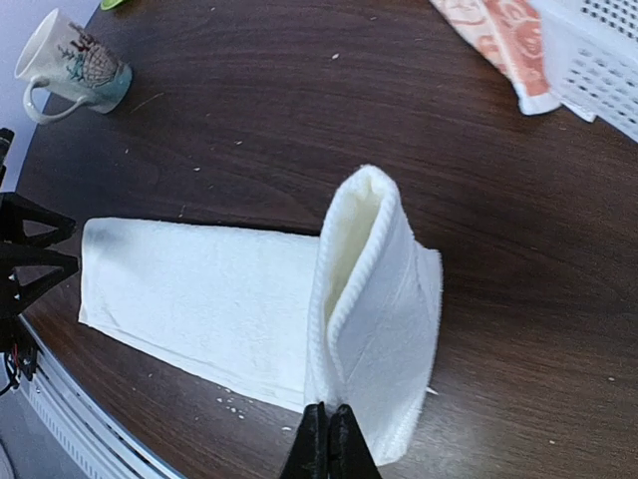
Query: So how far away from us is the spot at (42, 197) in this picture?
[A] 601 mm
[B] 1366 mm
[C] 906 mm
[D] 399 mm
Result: D
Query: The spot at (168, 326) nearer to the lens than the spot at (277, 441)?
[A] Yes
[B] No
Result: B
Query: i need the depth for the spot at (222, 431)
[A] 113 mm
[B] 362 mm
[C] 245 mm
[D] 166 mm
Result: C
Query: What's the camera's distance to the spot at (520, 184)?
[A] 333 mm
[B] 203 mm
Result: B
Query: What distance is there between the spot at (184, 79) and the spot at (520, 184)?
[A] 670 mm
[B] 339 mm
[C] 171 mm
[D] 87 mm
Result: B
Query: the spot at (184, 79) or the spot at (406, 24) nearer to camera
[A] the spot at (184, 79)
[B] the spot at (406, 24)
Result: B
